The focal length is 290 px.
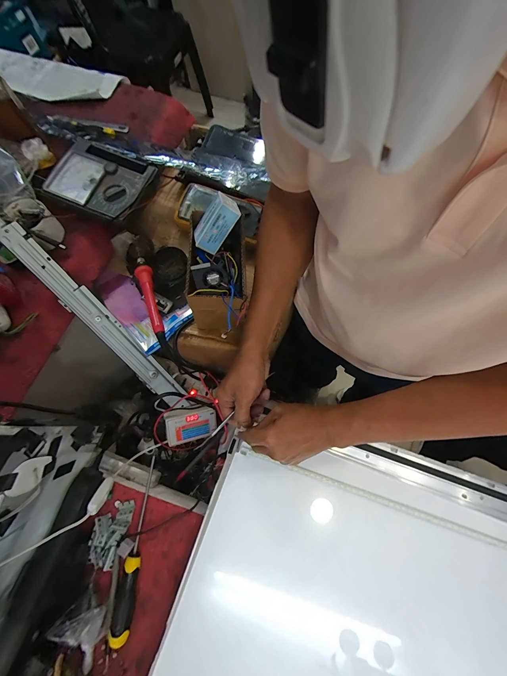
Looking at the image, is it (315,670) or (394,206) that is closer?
(394,206)

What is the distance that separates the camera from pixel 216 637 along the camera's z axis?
154.1 centimetres

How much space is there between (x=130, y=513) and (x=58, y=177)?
55.7cm

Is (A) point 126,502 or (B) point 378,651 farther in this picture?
(B) point 378,651

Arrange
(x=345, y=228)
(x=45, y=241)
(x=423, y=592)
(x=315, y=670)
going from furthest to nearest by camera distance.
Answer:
1. (x=423, y=592)
2. (x=315, y=670)
3. (x=45, y=241)
4. (x=345, y=228)

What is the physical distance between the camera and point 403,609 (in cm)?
168.0

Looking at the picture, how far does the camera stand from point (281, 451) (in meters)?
0.363

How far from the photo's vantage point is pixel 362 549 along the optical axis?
2003mm

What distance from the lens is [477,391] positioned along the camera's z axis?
10.97 inches

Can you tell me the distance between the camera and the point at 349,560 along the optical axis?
77.26 inches

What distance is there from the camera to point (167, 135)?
57.1 cm

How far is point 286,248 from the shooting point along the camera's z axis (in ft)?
1.282

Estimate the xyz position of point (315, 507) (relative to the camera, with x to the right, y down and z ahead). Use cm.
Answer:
(36.9, 100.8, 171.4)

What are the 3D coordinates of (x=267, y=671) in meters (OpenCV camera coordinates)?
(0.068, 1.664, 1.437)

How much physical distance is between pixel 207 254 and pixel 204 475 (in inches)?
17.35

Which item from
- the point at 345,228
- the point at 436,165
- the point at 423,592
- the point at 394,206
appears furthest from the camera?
the point at 423,592

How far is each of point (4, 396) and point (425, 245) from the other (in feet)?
1.784

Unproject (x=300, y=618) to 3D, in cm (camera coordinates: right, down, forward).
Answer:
(26.9, 161.6, 166.2)

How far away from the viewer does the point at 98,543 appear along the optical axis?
43.7 centimetres

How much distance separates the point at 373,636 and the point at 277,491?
931mm

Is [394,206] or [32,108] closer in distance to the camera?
[394,206]

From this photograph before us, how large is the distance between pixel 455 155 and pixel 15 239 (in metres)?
0.508

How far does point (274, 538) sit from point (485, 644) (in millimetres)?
1145
